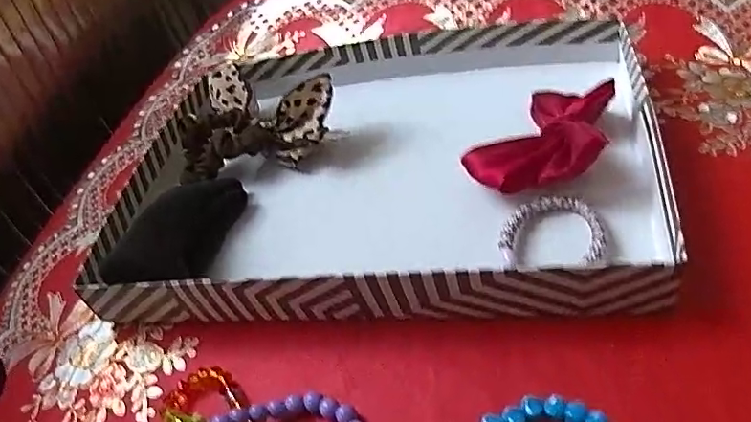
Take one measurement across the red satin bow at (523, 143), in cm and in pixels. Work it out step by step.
True size ≈ 7.7 cm
Endpoints: (461, 159), (596, 125)
Apparent size = √((596 − 461)² + (159 − 125)²) = 139 px
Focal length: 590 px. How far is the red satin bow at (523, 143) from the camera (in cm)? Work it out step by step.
Distance from the camera = focal length × true size ÷ apparent size = 590 × 7.7 ÷ 139 = 32.7 cm
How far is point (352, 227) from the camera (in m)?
0.330
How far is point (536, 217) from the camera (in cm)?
30.4
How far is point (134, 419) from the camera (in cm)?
28.0
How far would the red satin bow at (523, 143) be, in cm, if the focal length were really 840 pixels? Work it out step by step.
Distance from the camera = focal length × true size ÷ apparent size = 840 × 7.7 ÷ 139 = 46.5 cm
